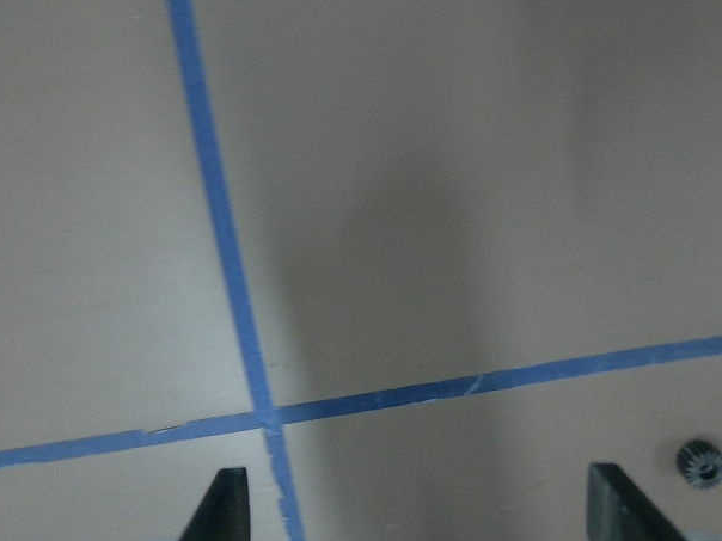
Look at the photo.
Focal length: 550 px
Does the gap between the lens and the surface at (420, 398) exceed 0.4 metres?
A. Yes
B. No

B. No

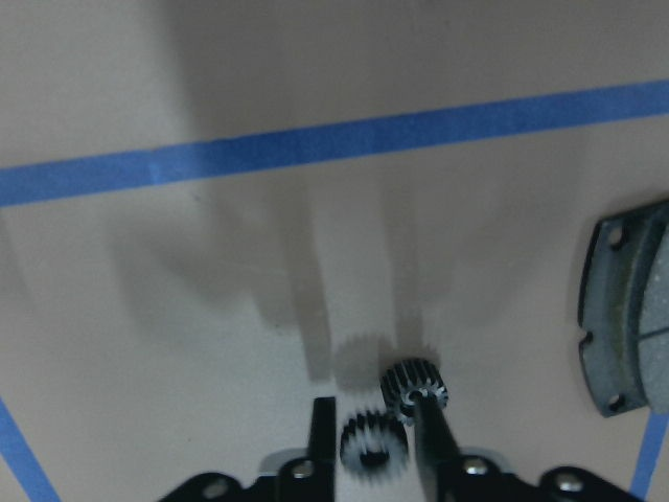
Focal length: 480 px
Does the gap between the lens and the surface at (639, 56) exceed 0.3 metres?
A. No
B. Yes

A. No

